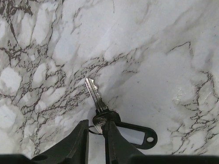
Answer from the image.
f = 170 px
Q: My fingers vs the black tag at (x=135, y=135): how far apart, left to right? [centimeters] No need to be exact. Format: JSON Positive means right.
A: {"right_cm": 3}
